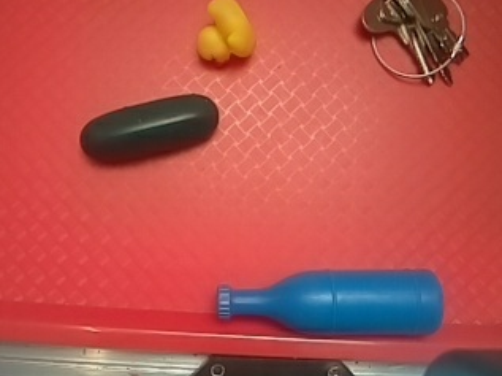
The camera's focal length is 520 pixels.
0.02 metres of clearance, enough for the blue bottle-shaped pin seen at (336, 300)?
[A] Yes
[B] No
B
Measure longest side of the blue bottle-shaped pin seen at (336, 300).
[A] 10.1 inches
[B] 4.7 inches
B
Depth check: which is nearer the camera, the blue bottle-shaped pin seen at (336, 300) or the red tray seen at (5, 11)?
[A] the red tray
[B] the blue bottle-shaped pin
B
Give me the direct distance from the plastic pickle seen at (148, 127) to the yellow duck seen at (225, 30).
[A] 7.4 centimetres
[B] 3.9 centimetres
A
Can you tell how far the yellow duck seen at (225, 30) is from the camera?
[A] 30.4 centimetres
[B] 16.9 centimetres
A
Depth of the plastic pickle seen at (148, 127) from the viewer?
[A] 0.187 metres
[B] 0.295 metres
B
